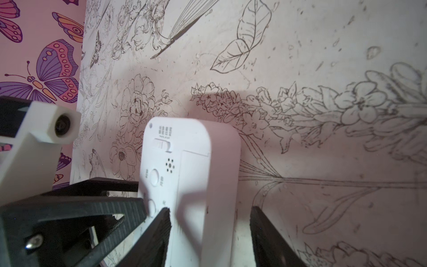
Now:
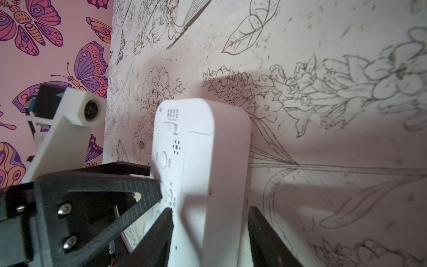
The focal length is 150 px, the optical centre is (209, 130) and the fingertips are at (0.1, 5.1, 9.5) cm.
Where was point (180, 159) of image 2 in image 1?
[174, 178]
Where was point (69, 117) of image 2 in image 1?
[36, 135]
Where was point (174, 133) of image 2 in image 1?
[167, 151]
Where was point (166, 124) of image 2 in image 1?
[157, 141]
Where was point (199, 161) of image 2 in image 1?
[195, 181]
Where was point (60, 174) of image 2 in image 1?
[28, 202]
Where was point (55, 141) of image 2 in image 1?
[18, 162]
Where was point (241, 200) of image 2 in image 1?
[233, 212]
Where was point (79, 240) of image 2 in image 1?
out of view
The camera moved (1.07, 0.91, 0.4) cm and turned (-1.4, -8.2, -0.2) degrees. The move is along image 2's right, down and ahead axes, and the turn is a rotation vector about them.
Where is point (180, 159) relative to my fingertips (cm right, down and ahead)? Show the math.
In image 1: (174, 178)
Lens distortion: small
Without the rotation = (174, 178) rotated by (1.4, 8.2, 0.2) degrees = (196, 173)
Disparity in x = 196 - 180 = 16 px
Pixels from centre = 196 - 209 = -13 px
Depth = (focal length * move right - pixels from centre * move ahead) / disparity = (150 * 1.07 - (-13) * 0.4) / 16 = (160.5 - (-5.2)) / 16 = 165.7 / 16 = 10.4 cm
Right of the camera: about -2.0 cm
Down from the camera: about 1.8 cm
From the fingertips = (right, down, depth) - fingertips = (-2.0, 1.8, 10.4) - (0.1, 5.1, 9.5) = (-2.1, -3.3, 0.9) cm
Is that point where the fingertips would close? no
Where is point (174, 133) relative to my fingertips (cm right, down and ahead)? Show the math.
In image 1: (167, 151)
Lens distortion: small
Without the rotation = (167, 151) rotated by (1.4, 8.2, 0.2) degrees = (189, 147)
Disparity in x = 189 - 174 = 15 px
Pixels from centre = 189 - 209 = -20 px
Depth = (focal length * move right - pixels from centre * move ahead) / disparity = (150 * 1.07 - (-20) * 0.4) / 15 = (160.5 - (-8)) / 15 = 168.5 / 15 = 11.2 cm
Right of the camera = (x - centre x) * depth / focal length = (174 - 209) * 11.2 / 150 = -2.6 cm
Down from the camera = (y - centre y) * depth / focal length = (133 - 130) * 11.2 / 150 = 0.2 cm
From the fingertips = (right, down, depth) - fingertips = (-2.6, 0.2, 11.2) - (0.1, 5.1, 9.5) = (-2.7, -4.9, 1.7) cm
Is that point where the fingertips would close? no
